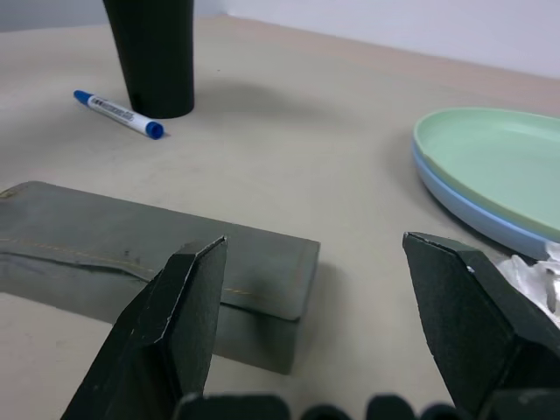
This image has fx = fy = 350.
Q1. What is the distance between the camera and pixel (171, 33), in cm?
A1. 26.9 cm.

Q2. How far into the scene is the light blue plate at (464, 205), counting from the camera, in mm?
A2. 189 mm.

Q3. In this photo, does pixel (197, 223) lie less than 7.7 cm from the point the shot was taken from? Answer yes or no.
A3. No.

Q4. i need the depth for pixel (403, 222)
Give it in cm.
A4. 20.4 cm.

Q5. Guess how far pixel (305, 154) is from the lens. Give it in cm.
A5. 26.8 cm.

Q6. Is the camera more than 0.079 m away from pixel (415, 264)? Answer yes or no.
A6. Yes.

